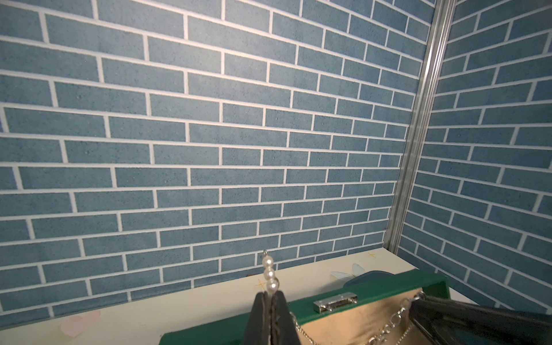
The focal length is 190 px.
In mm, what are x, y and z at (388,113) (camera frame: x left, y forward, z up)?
(-339, 551, 190)

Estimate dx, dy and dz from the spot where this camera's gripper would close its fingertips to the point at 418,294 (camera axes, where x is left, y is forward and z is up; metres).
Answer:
(-0.121, 0.062, -0.033)

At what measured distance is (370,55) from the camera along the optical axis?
1.587ft

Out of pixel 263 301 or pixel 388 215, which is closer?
pixel 263 301

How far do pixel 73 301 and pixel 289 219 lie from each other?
46.3 cm

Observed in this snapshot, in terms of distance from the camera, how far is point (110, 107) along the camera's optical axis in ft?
1.048

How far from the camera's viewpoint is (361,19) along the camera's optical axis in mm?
450

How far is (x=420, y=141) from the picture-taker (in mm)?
582

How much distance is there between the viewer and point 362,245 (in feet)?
2.120

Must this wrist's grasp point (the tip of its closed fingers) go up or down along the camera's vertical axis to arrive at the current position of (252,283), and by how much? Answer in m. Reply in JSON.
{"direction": "down", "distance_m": 0.167}

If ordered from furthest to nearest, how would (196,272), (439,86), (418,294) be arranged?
(439,86) → (196,272) → (418,294)

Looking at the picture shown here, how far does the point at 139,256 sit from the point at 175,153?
8.08 inches

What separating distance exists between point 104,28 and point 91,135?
155 millimetres

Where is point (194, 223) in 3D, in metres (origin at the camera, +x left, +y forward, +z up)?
(0.160, 0.413, -0.078)

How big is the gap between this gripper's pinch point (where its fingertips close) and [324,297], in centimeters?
7.4

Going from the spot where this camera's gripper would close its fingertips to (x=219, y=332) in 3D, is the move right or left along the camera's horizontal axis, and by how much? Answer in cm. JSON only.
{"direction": "left", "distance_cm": 3.2}

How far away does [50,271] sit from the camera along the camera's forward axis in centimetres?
33.7

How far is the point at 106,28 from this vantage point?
0.973ft

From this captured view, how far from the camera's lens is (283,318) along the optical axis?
7.3cm

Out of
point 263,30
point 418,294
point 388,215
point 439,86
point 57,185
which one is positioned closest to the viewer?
point 418,294

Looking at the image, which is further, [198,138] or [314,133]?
[314,133]

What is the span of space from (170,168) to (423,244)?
2.374 feet

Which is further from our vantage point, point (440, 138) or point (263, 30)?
point (440, 138)

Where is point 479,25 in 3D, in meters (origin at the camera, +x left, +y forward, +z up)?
(-0.501, 0.464, 0.359)

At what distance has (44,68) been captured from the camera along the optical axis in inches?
11.15

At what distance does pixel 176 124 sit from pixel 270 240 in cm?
33.3

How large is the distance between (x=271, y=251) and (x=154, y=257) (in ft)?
0.885
